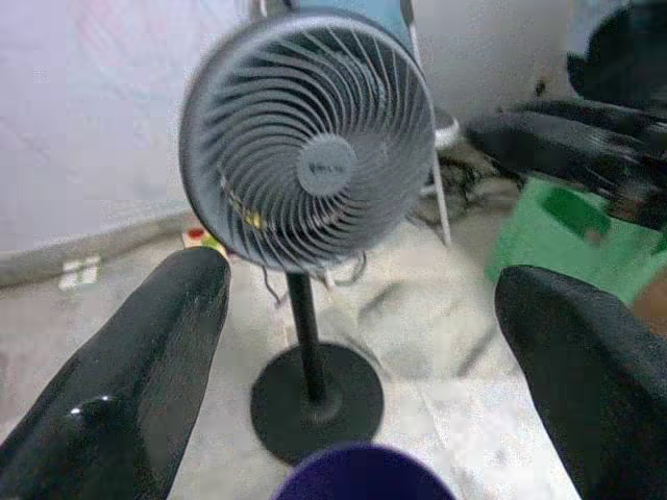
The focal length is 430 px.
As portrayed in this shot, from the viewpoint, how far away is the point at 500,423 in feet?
2.97

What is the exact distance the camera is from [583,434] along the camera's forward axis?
72 millimetres

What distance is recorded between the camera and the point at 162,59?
3.318 ft

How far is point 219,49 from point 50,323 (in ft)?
3.27

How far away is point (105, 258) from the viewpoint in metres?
1.23

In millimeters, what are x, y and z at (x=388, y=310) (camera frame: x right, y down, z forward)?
(139, 153, 1100)

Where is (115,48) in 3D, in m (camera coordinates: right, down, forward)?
(-0.494, -0.460, 0.957)

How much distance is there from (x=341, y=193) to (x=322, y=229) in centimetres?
4.6

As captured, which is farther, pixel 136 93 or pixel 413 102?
pixel 136 93

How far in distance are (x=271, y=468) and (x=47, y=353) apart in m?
0.60

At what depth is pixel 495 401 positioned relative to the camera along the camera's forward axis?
93.8 cm

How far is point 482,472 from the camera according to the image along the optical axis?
2.742 feet

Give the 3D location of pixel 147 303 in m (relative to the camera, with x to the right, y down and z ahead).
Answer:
(-0.032, 0.009, 0.073)

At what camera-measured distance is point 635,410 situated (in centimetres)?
6.1

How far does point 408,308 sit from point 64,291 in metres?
0.92

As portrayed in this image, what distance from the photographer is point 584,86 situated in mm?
783

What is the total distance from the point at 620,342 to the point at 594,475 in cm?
2.2

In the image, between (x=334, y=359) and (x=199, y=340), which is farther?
(x=334, y=359)

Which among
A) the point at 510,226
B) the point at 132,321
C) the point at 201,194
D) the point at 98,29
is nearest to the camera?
the point at 132,321

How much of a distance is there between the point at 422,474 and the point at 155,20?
1048 mm

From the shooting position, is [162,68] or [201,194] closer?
[201,194]

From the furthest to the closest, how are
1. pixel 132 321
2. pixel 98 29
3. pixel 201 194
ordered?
1. pixel 98 29
2. pixel 201 194
3. pixel 132 321

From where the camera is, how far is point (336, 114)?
39.7 cm
